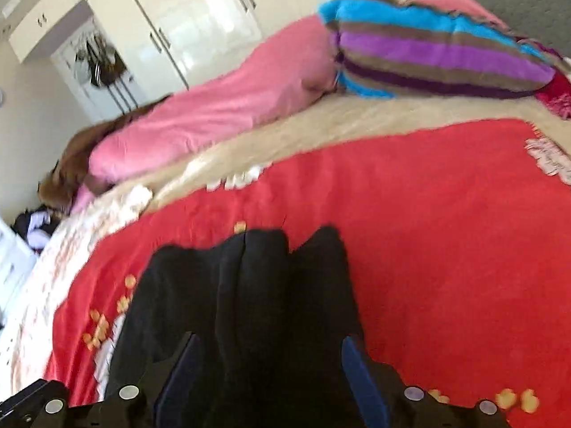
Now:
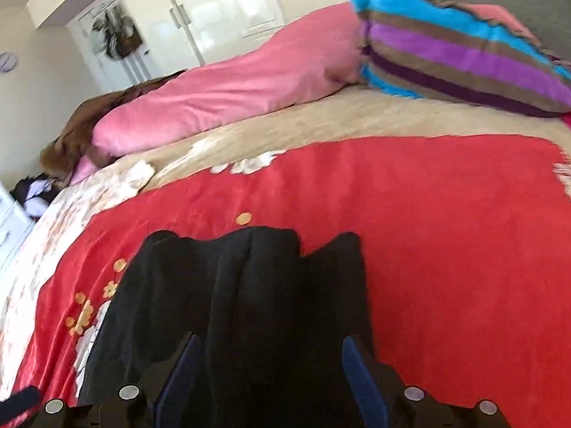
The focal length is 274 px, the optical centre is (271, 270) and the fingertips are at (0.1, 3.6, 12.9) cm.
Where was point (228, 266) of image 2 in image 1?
[227, 272]
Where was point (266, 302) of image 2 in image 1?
[260, 302]
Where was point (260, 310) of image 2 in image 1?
[254, 310]
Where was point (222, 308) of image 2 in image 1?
[223, 312]
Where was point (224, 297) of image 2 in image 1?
[223, 301]
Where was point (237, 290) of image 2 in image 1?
[235, 294]
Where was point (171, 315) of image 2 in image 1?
[179, 322]
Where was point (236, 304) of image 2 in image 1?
[234, 308]
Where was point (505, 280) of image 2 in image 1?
[481, 256]
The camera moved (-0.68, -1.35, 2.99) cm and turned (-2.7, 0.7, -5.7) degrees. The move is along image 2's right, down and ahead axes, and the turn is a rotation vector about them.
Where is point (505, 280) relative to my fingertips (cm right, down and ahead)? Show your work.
In image 1: (481, 256)
Lens distortion: too large to triangulate
Depth ≈ 16.1 cm
Right of the camera ≈ 18.9 cm
Down from the camera ≈ 0.8 cm
Offset = (right, down, depth) − fingertips = (18.9, 0.8, 16.1) − (0.1, 3.6, 12.9) = (18.8, -2.8, 3.2) cm
Would closing now pinch that exact spot? no
